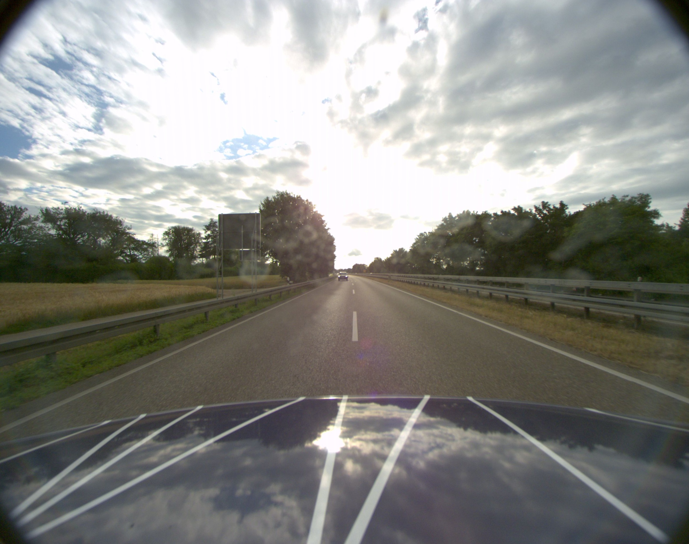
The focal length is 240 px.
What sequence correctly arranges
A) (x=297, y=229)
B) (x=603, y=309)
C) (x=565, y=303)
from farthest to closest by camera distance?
(x=297, y=229) > (x=565, y=303) > (x=603, y=309)

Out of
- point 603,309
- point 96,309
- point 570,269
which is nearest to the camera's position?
point 603,309

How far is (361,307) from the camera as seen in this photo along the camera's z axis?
10911 millimetres

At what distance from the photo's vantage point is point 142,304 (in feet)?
51.8

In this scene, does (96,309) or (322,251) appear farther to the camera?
(322,251)

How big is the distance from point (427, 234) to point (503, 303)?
50.8 metres

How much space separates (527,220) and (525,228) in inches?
34.5

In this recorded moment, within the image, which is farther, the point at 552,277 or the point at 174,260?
the point at 174,260

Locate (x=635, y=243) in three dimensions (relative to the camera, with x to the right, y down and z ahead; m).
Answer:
(20.34, -2.22, 17.02)

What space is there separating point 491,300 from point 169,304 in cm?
2130

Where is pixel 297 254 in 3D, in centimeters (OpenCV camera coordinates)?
(-617, -259, 3050)

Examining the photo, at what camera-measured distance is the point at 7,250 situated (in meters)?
27.5

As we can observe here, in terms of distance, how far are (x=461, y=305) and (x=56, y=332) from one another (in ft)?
57.3

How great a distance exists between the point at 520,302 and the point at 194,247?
270 feet

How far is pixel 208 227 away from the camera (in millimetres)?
63535

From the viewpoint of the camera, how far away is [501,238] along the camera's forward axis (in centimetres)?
2802

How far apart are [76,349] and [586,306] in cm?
1215

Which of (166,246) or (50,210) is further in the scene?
(166,246)

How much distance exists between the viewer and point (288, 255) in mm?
28782

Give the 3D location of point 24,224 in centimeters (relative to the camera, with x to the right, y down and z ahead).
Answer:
(-4346, -673, 3268)

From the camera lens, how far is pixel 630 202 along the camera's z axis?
120 feet

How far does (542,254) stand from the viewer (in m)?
25.2

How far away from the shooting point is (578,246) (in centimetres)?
2012
